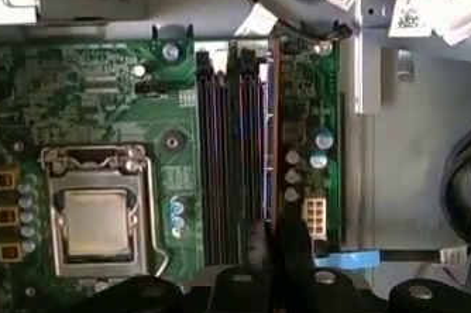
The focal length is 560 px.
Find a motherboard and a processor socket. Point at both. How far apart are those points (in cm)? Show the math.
Motherboard: at (20, 178), depth ≈ 27.1 cm
Processor socket: at (105, 237), depth ≈ 27.2 cm
Difference across the image ≈ 5.0 cm
Depth difference = 27.2 − 27.1 = 0.1 cm
Straight-line distance = √(difference across the image² + depth difference²) = √(5.0² + 0.1²) = 5.0 cm
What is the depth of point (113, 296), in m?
0.108
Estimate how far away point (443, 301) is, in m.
0.107
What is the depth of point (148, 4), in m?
0.271
